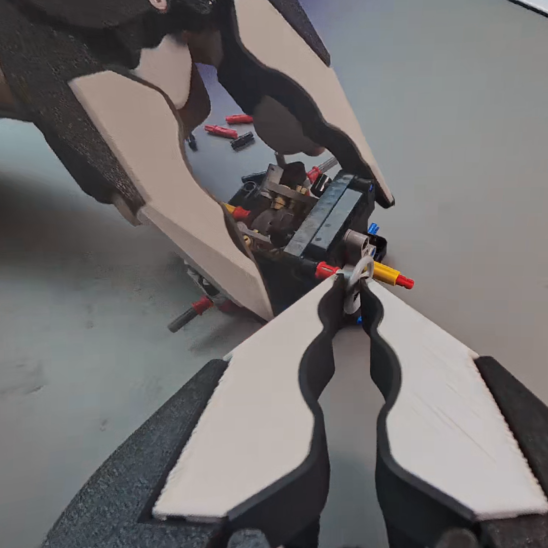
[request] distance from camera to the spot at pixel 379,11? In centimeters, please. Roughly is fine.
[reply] Its depth is about 36 cm.
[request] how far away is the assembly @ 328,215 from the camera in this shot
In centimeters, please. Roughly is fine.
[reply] 17 cm from the camera.
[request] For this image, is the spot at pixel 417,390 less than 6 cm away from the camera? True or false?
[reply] False
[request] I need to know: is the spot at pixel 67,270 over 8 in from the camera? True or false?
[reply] True
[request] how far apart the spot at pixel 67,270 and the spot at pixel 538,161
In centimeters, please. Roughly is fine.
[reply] Straight line: 28 cm.
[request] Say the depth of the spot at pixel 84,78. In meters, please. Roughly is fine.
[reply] The spot at pixel 84,78 sits about 0.15 m away.
